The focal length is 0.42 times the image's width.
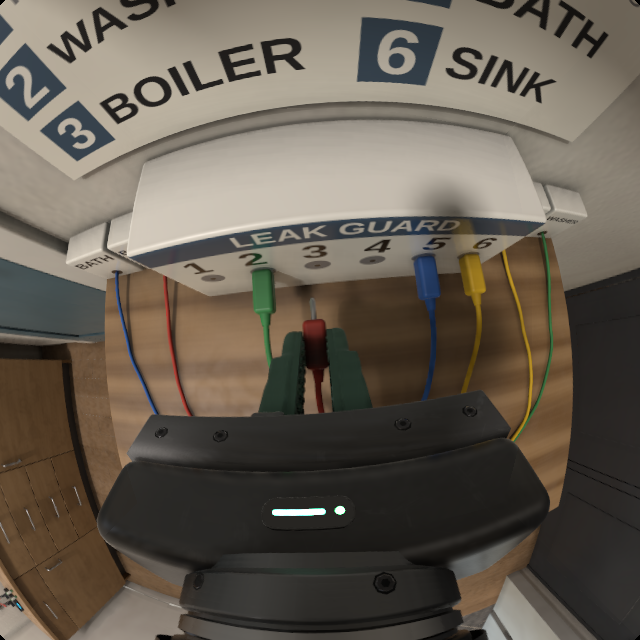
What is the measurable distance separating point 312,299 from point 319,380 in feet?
0.162

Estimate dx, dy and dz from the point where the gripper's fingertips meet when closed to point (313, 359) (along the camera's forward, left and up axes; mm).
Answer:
(-7, 1, -8)

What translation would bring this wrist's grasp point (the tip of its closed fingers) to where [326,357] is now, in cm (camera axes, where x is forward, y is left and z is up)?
(-0.7, -0.6, -0.7)

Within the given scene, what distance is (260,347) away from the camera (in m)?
0.232

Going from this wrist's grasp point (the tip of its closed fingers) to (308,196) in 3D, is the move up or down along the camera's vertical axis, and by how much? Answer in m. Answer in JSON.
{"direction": "up", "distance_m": 0.073}

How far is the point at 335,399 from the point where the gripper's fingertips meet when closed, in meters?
0.066

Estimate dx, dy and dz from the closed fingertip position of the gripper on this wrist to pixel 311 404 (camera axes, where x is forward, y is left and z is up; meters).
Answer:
(0.062, 0.005, -0.058)

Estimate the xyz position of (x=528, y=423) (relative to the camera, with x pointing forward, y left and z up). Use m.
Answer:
(0.213, -0.221, -0.110)

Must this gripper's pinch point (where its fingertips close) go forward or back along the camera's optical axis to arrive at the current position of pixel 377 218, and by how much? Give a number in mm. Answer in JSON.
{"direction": "back", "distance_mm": 44}

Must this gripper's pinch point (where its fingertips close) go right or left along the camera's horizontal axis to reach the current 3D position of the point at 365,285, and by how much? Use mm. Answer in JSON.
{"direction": "right", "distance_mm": 43}

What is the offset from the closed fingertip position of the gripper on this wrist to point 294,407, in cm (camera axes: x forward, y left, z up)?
(-6.6, 0.7, -1.8)

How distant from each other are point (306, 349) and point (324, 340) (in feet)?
0.039

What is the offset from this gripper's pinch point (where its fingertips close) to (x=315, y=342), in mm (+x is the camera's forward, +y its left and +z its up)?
(-6, 0, 2)

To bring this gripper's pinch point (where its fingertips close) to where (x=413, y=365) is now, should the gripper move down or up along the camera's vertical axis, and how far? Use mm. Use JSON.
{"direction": "down", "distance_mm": 25}

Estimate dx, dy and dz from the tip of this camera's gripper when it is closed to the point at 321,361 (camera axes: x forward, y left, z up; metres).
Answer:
(-0.007, -0.003, -0.009)

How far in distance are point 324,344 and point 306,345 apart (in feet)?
0.035

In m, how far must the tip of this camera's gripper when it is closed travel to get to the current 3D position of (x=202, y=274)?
0.091

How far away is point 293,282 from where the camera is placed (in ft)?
0.726

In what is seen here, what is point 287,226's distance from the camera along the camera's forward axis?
121mm

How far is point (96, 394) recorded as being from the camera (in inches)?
40.84
